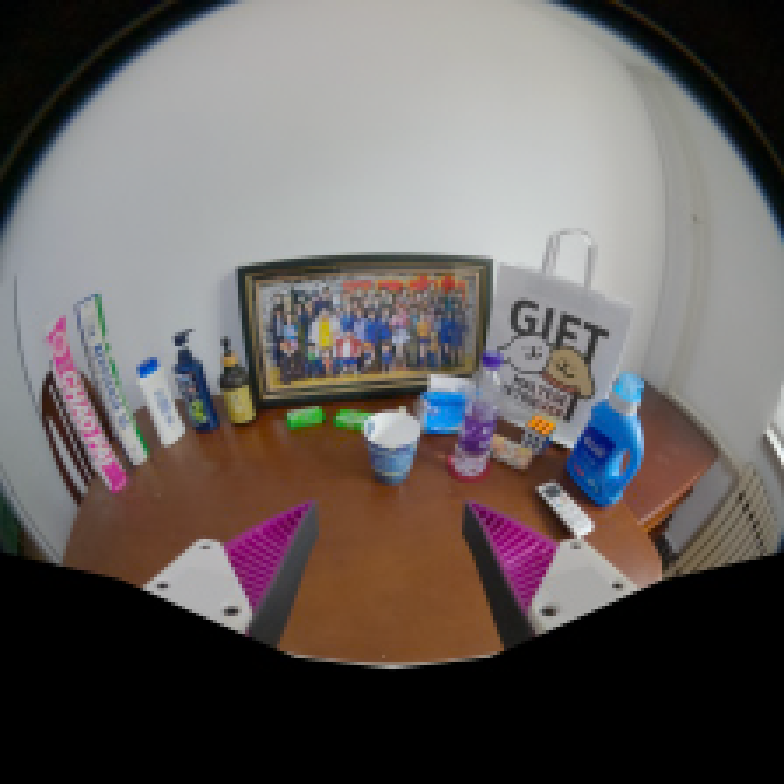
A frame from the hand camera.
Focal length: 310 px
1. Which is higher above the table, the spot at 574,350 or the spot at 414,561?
spot at 574,350
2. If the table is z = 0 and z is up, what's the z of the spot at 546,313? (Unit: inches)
10.8
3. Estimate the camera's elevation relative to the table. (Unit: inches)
16.4
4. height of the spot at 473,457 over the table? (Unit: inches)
2.3
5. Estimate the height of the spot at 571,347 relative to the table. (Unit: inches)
8.9
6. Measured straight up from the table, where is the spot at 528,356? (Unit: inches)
6.8
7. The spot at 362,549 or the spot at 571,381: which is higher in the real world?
spot at 571,381
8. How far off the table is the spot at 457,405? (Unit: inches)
2.3
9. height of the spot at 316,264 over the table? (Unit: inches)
12.9
